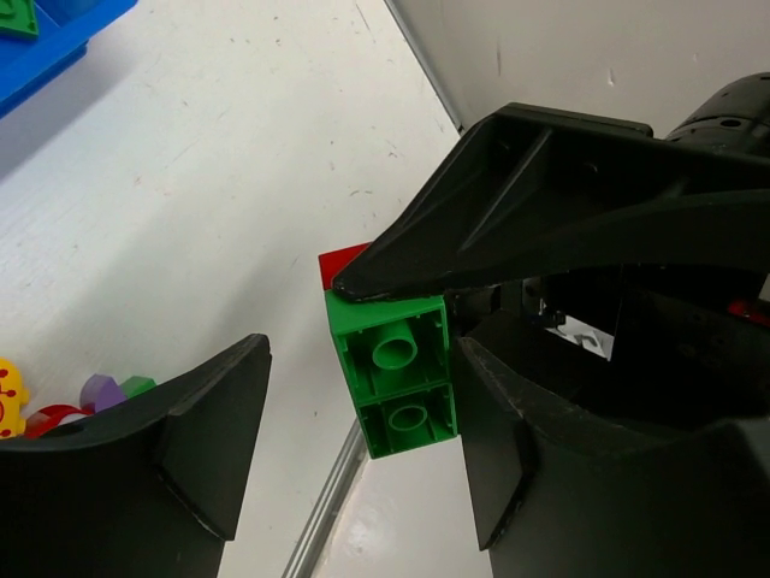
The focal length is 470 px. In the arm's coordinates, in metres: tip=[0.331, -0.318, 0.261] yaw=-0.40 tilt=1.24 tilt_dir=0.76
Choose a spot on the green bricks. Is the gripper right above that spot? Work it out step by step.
Green bricks: at (397, 376)
Spot straight below the gripper: (359, 346)
Gap right in the picture ≈ 0.008 m
Gap up in the picture ≈ -0.009 m
Picture right, in the arm's axes = (cos(yaw), sin(yaw)) = (cos(-0.40), sin(-0.40)) = (0.921, -0.389)
Picture up, in the arm's axes = (-sin(yaw), cos(yaw)) = (0.389, 0.921)
Move = gap right × picture right + gap up × picture up = 0.008 × (0.921, -0.389) + (-0.009) × (0.389, 0.921) = (0.004, -0.011) m
Target = tip + move = (0.331, -0.318) + (0.004, -0.011) = (0.335, -0.329) m
Length of the move = √(0.004² + (-0.011)²) = 0.012 m
Lined up (within 0.02 m)? 0.012 < 0.02, so yes
